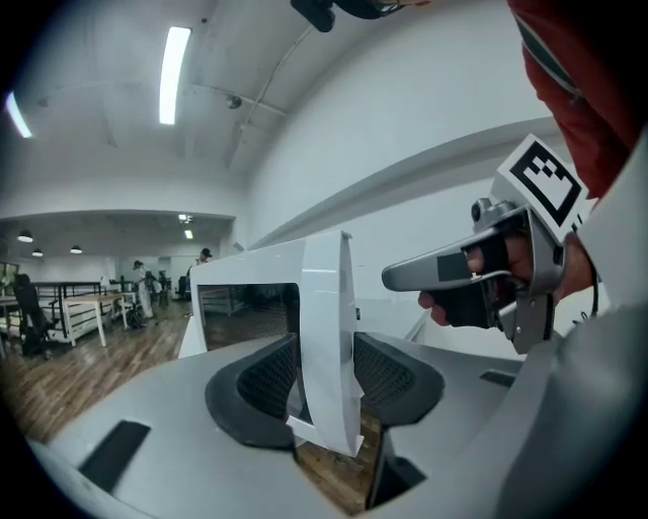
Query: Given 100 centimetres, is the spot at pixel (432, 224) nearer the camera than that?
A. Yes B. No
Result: A
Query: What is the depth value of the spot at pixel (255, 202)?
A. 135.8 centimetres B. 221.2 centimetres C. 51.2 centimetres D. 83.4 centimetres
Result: B
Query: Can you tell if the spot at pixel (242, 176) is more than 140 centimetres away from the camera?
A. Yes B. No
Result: A
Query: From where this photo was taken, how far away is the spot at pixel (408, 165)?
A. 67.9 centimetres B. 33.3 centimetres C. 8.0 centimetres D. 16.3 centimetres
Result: A
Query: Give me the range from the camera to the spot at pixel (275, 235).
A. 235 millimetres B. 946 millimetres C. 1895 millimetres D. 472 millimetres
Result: C
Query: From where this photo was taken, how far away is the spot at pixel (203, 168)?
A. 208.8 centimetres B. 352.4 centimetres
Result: A
